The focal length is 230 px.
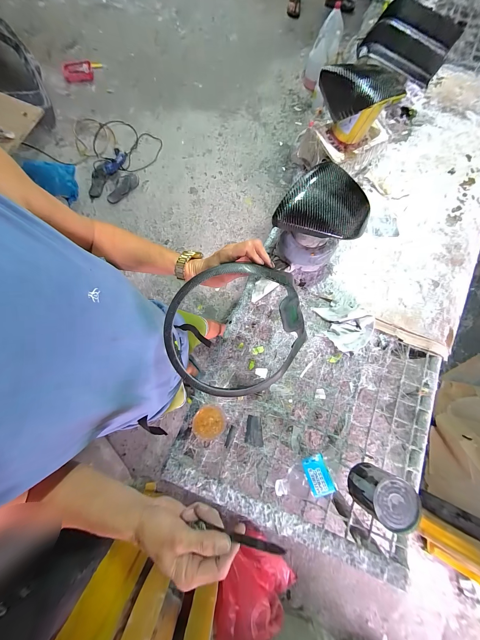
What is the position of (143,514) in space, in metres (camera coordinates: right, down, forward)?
(-0.121, 0.243, 0.288)

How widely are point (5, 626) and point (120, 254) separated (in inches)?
39.97

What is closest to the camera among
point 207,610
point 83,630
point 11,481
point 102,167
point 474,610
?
point 11,481

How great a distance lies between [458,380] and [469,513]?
596 millimetres

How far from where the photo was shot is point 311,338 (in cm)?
67.8

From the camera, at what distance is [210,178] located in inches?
64.25

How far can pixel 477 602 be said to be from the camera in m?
1.105

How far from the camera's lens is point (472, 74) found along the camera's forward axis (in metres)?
0.898

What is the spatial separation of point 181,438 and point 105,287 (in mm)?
443

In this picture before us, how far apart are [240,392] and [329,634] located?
62.02 inches

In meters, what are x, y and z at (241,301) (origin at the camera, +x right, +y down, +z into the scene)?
(0.005, -0.056, 0.700)

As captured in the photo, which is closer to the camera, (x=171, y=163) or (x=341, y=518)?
(x=341, y=518)

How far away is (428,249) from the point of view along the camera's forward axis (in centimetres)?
74.8

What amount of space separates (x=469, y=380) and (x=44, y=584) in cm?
198.6

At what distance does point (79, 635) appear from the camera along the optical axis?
68.9 centimetres

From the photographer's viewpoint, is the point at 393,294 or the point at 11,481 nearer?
the point at 11,481

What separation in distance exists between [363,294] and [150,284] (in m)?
1.211

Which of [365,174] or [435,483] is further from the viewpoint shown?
[435,483]

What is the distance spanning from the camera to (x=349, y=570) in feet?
3.922

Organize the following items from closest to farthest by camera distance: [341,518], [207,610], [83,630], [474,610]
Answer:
1. [341,518]
2. [83,630]
3. [207,610]
4. [474,610]

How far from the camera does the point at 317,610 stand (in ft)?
3.684

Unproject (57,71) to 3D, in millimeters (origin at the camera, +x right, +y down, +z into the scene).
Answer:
(-1360, -1851, 1721)

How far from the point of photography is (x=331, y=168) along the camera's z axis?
506 mm
